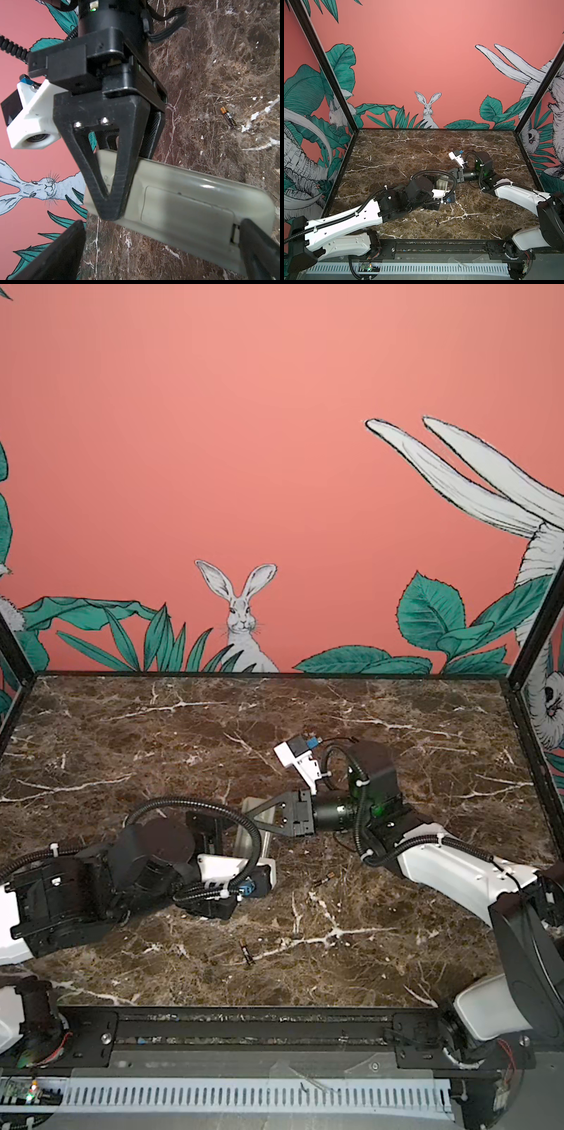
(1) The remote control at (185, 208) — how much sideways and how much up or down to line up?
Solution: 1.6 cm to the right and 0.0 cm up
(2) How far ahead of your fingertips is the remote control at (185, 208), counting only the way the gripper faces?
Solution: 1.3 cm
